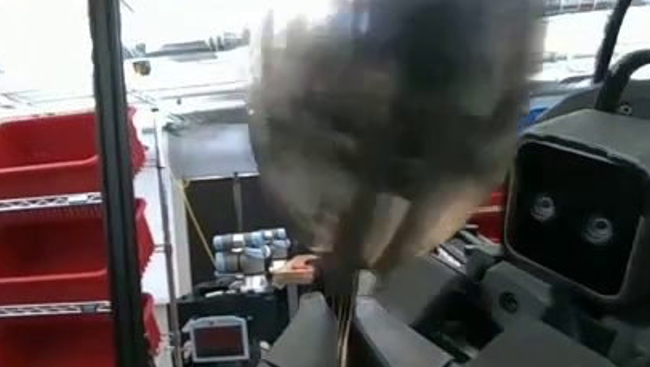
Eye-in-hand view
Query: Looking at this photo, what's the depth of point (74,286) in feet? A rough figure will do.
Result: 5
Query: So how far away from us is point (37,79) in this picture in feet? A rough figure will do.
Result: 12
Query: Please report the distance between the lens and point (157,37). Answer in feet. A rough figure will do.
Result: 13
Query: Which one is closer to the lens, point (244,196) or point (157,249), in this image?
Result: point (157,249)
